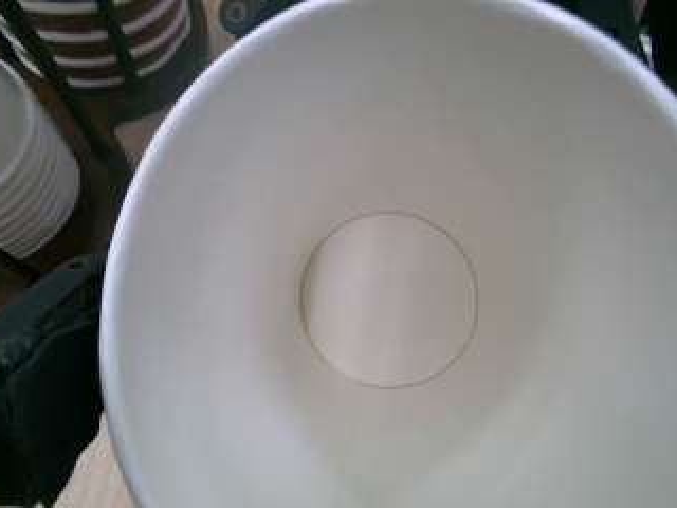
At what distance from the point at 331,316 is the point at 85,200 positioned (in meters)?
0.134

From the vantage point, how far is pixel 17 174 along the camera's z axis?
15.4 cm

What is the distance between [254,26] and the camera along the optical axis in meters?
0.114

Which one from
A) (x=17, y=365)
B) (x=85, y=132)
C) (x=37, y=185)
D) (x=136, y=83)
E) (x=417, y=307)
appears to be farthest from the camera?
(x=136, y=83)

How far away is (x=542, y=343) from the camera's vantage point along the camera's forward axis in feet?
0.292

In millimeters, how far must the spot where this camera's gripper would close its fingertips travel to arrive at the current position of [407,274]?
23

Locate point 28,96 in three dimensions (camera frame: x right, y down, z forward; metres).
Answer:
(-0.112, -0.057, 0.160)

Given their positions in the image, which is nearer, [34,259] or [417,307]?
[417,307]

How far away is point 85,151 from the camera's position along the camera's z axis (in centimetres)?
20.4

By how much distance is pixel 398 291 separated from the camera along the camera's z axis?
0.426ft

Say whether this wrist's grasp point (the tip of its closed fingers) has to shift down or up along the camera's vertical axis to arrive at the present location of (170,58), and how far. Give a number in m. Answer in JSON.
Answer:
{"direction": "up", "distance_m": 0.100}

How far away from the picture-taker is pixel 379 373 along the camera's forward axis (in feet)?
0.418

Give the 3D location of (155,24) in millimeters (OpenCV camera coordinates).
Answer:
(-83, -104, 203)

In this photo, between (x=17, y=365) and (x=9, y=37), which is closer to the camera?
(x=17, y=365)

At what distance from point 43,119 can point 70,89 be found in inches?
0.60

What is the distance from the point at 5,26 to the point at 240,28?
5.64 inches

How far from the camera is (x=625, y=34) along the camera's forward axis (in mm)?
79

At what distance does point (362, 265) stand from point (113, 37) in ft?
0.493

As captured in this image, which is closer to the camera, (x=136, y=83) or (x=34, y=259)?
(x=34, y=259)

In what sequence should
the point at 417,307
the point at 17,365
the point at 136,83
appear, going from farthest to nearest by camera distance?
the point at 136,83 → the point at 417,307 → the point at 17,365

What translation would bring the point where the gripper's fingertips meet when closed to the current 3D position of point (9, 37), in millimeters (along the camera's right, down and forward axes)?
(-150, -97, 82)

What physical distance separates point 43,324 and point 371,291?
8.7 cm

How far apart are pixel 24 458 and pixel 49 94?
0.211 metres

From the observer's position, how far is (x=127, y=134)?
0.223 meters

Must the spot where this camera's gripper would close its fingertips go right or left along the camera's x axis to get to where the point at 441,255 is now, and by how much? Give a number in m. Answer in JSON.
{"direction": "right", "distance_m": 0.023}

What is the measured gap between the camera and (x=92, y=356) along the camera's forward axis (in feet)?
0.216

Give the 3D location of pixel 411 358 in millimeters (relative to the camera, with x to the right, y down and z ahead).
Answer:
(20, 29, 127)
